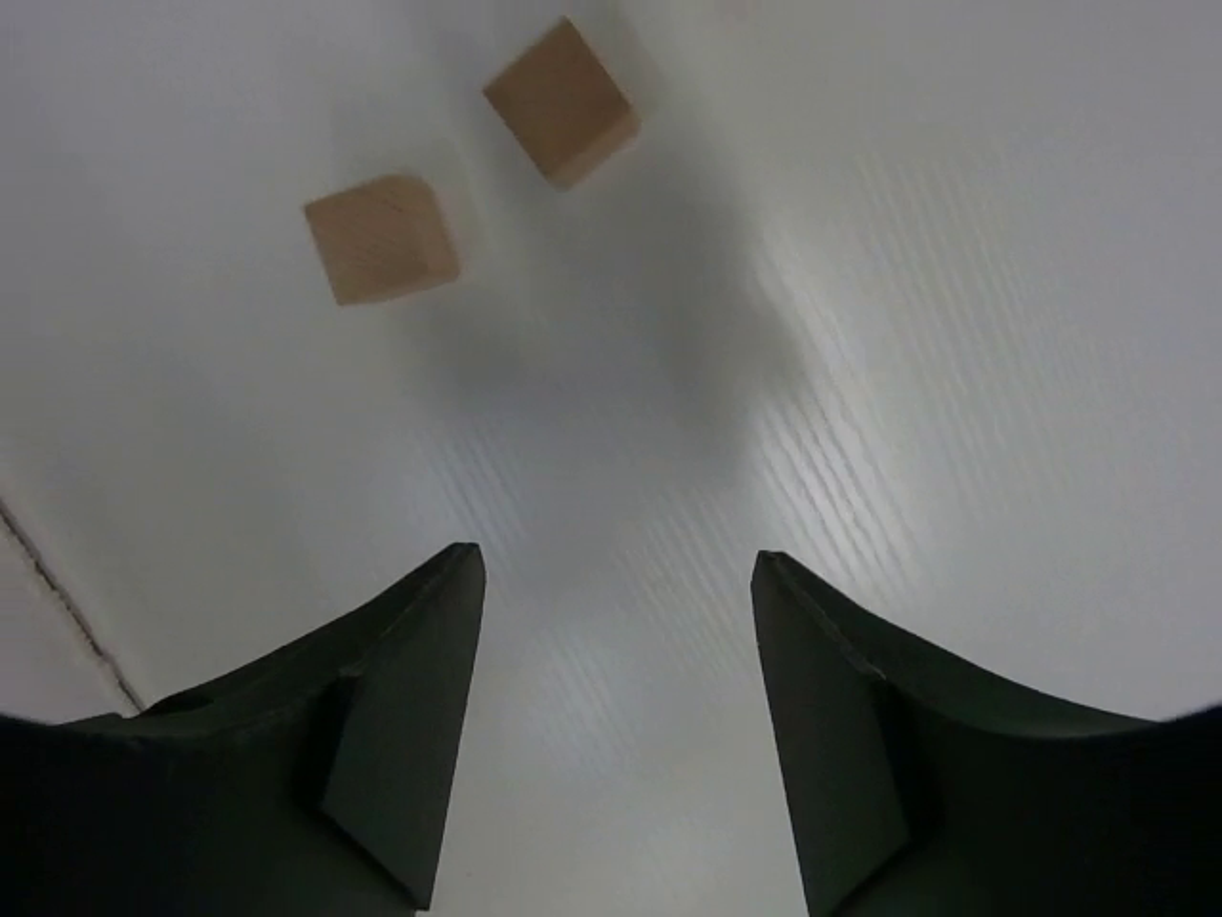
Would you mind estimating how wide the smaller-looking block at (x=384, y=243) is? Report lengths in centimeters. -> 3.8 cm
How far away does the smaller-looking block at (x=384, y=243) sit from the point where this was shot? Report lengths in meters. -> 0.212 m
